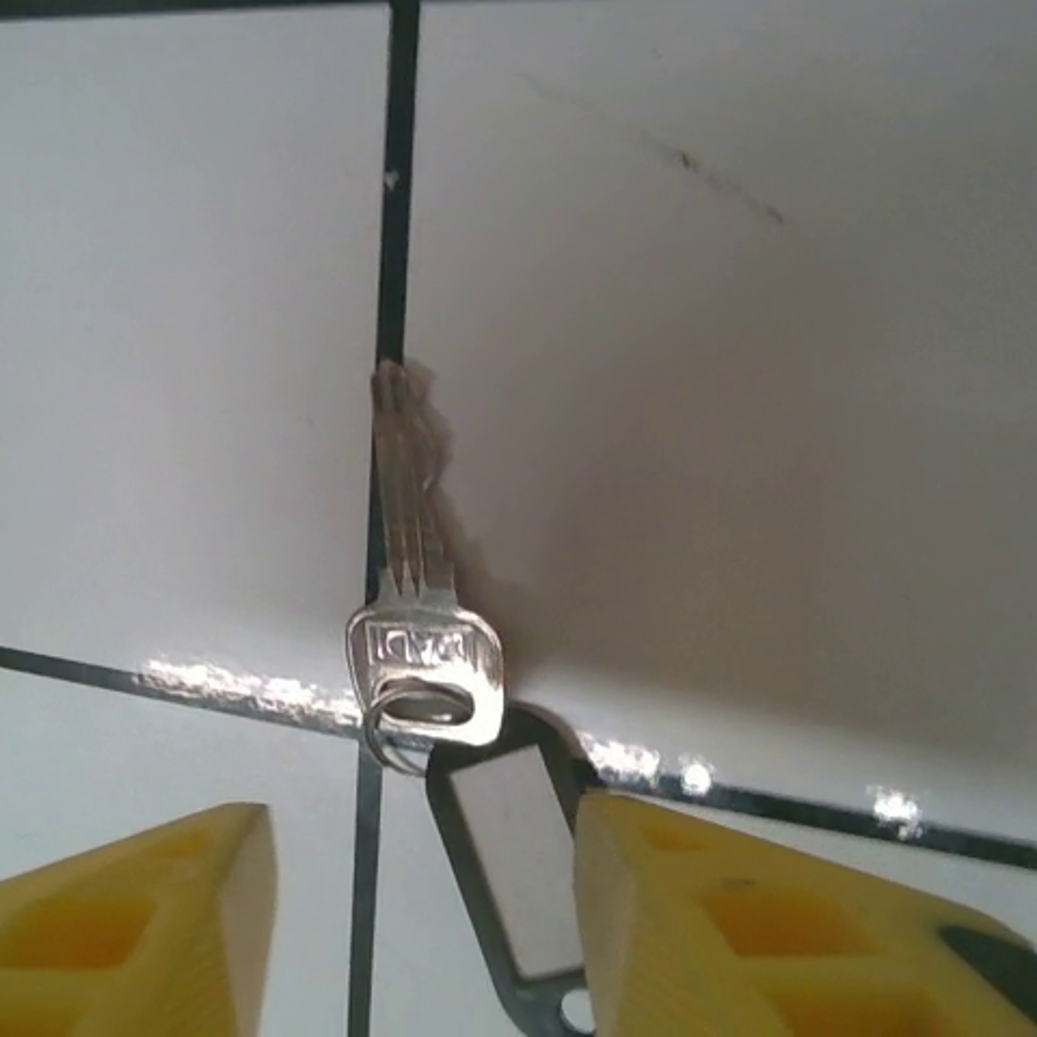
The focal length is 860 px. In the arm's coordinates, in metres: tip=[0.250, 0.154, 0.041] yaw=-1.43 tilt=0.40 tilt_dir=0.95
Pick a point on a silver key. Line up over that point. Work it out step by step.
Silver key: pixel (422, 653)
Spot straight below the gripper: (486, 728)
Error right in the picture: about -0.010 m
Error up in the picture: about 0.010 m
Picture right, in the arm's axes = (cos(yaw), sin(yaw)) = (cos(-1.43), sin(-1.43)) = (0.140, -0.990)
Picture up, in the arm's axes = (-sin(yaw), cos(yaw)) = (0.990, 0.140)
Move = error right * picture right + error up * picture up = -0.010 * (0.140, -0.990) + 0.010 * (0.990, 0.140) = (0.009, 0.011) m
New position = tip + move = (0.250, 0.154) + (0.009, 0.011) = (0.259, 0.165) m
Length of the move = sqrt(0.009^2 + 0.011^2) = 0.014 m
Already lined up (within 0.02 m)? 0.014 < 0.02, so yes
